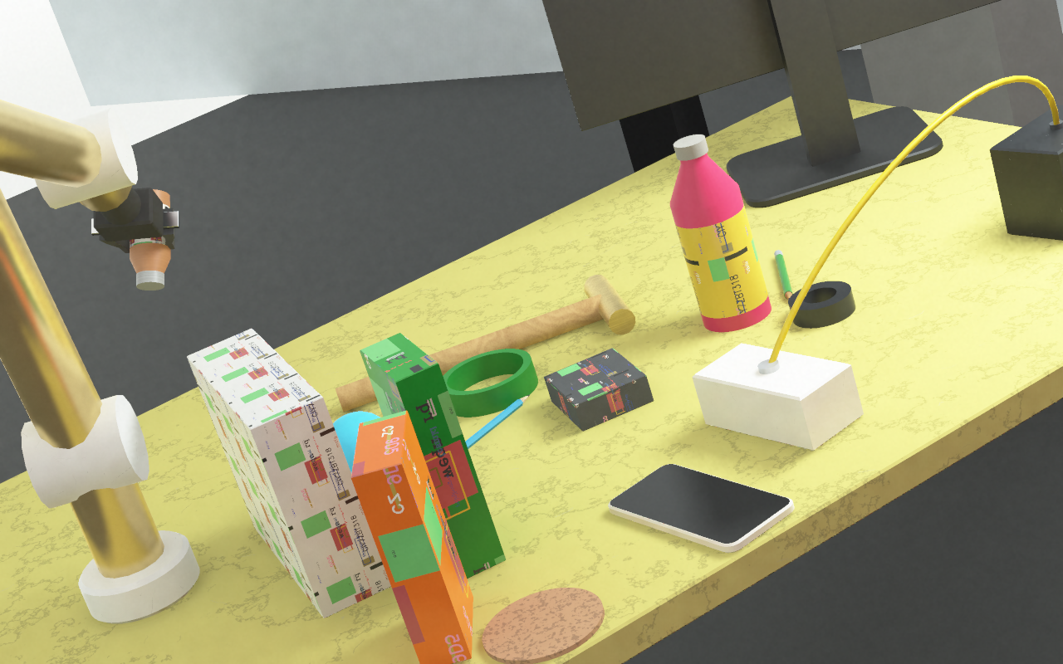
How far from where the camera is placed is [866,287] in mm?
1877

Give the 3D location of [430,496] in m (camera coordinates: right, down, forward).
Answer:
(-0.075, 0.123, 1.495)

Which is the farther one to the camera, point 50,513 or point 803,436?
point 50,513

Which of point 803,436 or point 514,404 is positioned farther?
point 514,404

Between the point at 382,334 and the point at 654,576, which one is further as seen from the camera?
the point at 382,334

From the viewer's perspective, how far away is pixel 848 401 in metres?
1.631

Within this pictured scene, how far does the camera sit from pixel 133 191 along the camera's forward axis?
6.666 ft

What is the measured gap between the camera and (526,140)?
16.336ft

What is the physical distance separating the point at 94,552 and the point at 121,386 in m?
2.585

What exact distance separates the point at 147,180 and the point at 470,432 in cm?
402.6

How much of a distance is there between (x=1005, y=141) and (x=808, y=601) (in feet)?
3.287

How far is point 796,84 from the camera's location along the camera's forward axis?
2.148 metres

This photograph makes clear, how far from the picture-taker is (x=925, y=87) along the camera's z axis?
3285mm

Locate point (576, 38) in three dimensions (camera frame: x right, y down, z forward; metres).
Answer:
(0.048, -0.313, 2.136)

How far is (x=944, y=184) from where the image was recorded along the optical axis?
6.734 feet

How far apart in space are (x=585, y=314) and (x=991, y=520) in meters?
1.007

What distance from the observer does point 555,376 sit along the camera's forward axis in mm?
1831
